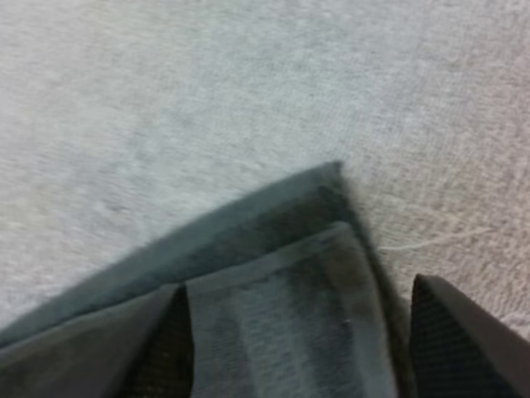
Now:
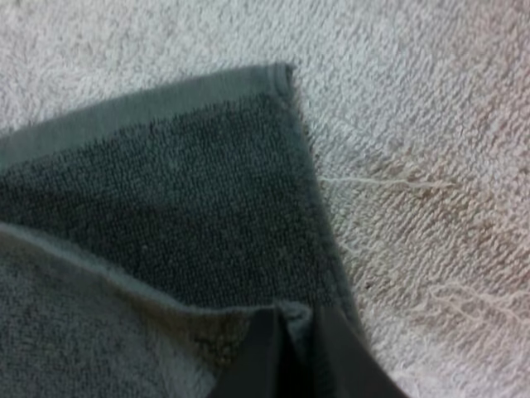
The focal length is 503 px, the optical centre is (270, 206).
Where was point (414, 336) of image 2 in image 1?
hidden
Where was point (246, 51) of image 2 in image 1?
[307, 158]
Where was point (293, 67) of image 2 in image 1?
[342, 162]
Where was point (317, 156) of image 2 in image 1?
[374, 226]
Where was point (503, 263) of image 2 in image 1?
out of view
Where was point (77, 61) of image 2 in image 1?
[183, 189]
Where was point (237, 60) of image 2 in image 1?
[301, 166]
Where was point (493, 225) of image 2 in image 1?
out of view
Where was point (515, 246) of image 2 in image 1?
out of view
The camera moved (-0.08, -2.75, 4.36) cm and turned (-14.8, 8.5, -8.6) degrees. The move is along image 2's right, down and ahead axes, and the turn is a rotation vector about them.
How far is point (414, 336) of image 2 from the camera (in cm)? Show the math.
In image 1: hidden, so can't triangulate
Depth by eye ≈ 19.9 cm
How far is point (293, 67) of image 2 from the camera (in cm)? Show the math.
In image 1: (342, 162)
Lens distortion: small
Corrected for the turn = (342, 162) rotated by (14.8, -8.5, 8.6) degrees = (285, 33)
Shift in y = 33 - 67 = -34 px
Pixels from centre = 33 - 206 = -173 px
Depth = (focal length * move down - pixels from centre * move ahead) / shift = (503 * (-2.75) - (-173) * 4.36) / (-34) = (-1383.25 - (-754.28)) / (-34) = -628.97 / (-34) = 18.5 cm
